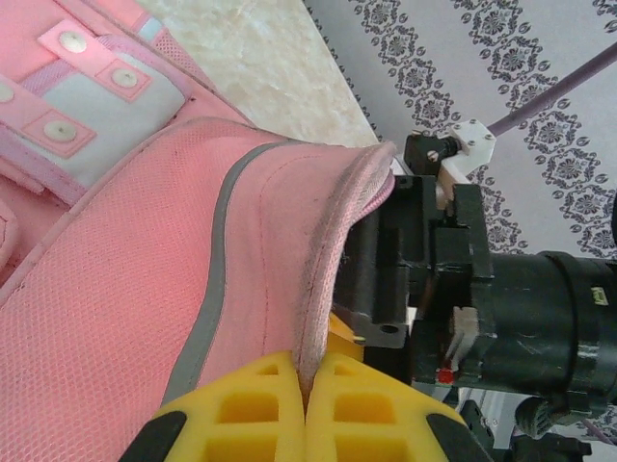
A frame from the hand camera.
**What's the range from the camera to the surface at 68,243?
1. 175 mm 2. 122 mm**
1.

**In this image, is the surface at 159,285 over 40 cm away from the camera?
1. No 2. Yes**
1.

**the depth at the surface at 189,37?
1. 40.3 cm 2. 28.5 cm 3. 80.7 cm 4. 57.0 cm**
1.

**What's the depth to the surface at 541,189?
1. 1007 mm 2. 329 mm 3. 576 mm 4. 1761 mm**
3.

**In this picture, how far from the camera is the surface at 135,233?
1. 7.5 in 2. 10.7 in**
1.

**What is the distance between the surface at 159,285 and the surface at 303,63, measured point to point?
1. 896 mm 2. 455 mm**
2.

